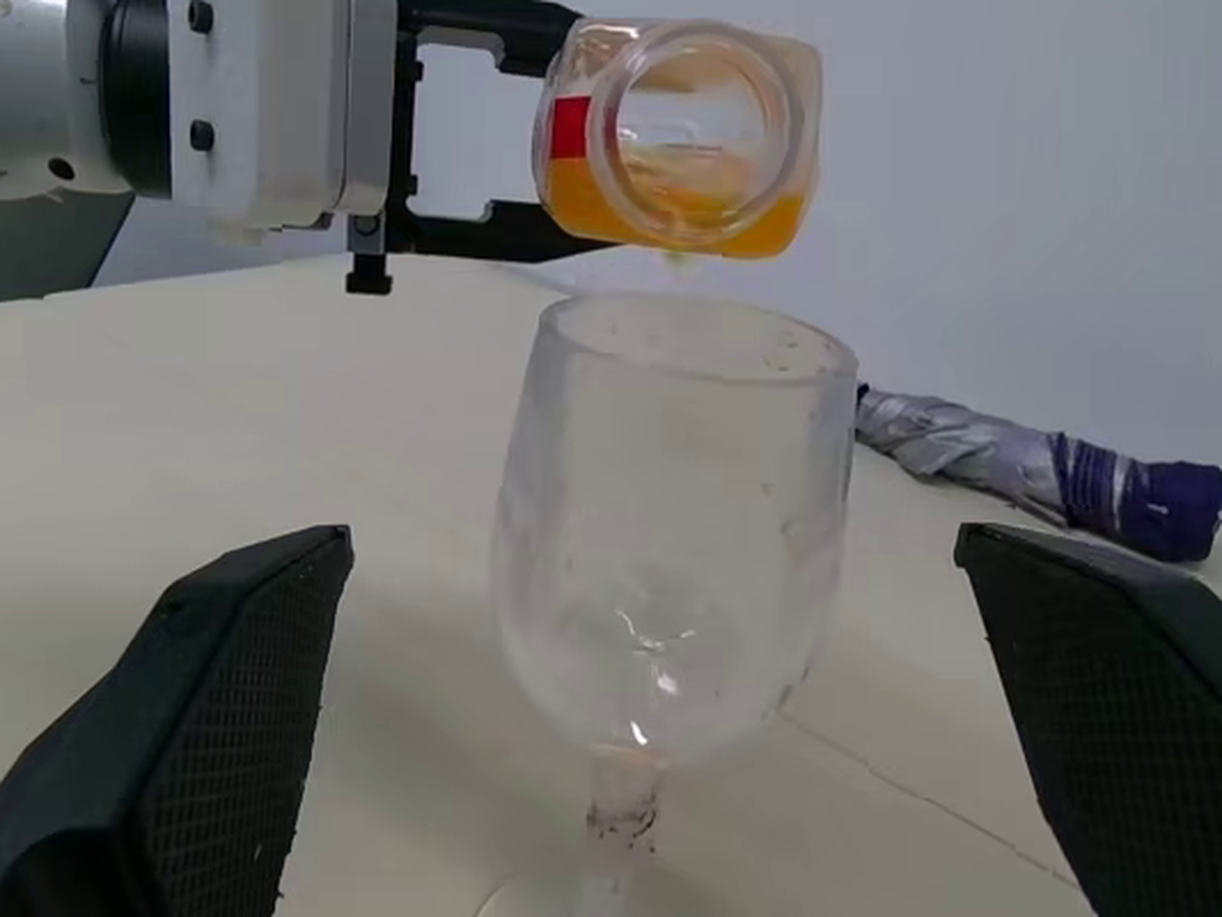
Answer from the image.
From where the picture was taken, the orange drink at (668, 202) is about 176 millimeters away.
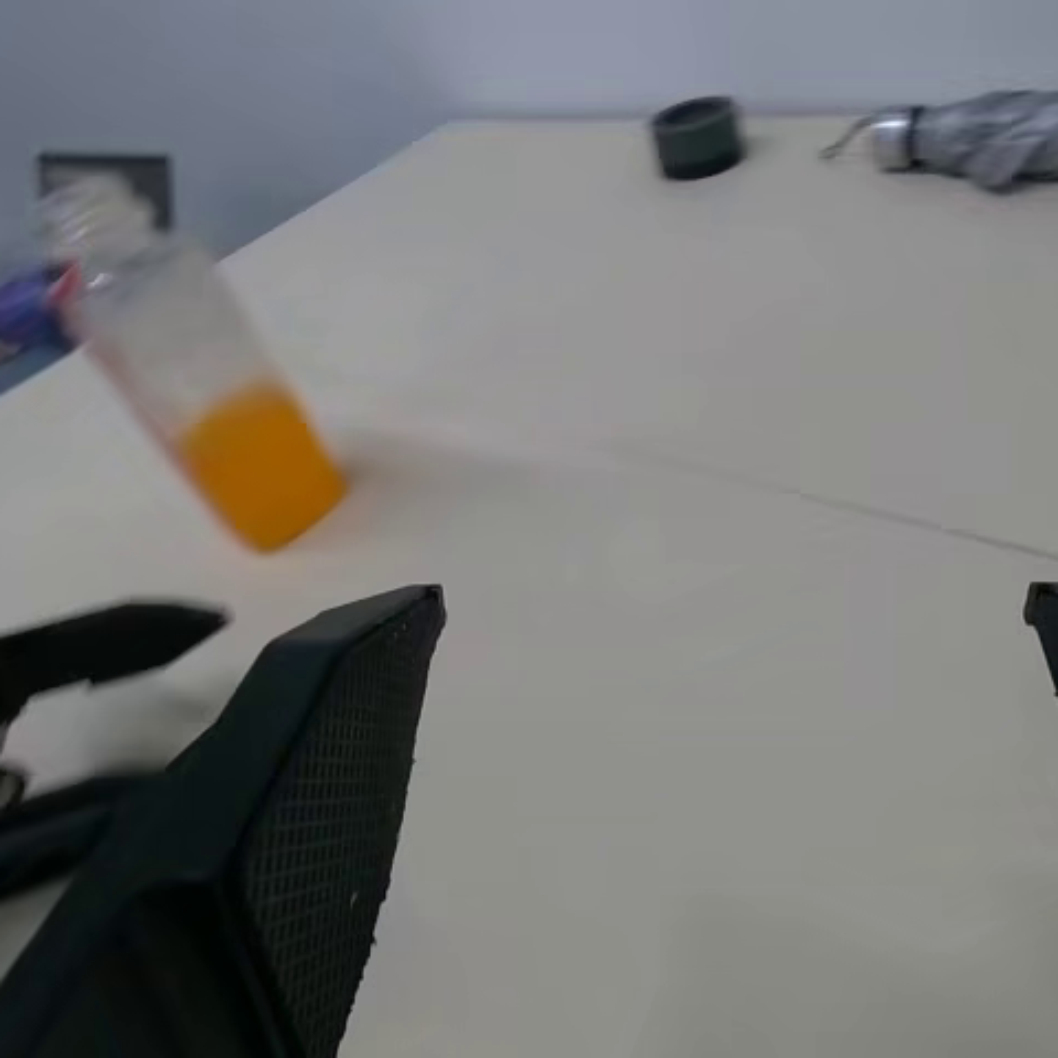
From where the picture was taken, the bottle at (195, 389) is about 360 millimeters away.
